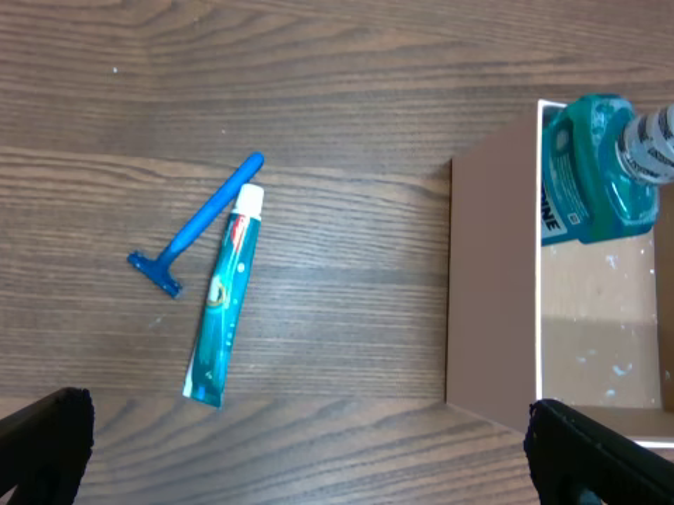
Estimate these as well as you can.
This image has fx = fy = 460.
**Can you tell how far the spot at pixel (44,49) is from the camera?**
11.7in

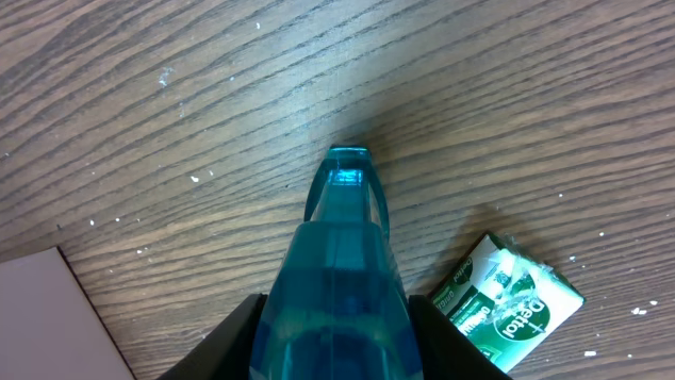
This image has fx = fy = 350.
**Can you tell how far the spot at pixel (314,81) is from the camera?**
6.9in

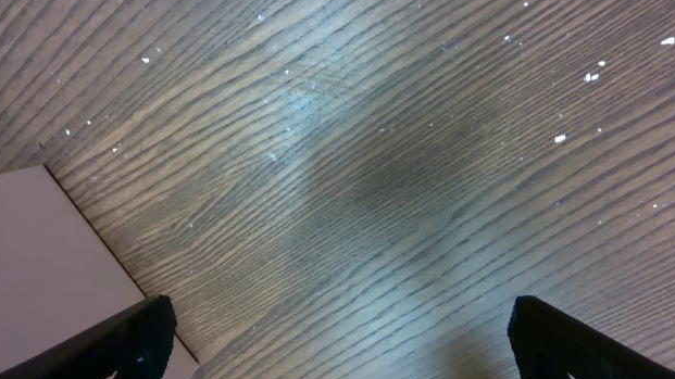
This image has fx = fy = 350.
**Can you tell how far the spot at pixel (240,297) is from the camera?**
10.2in

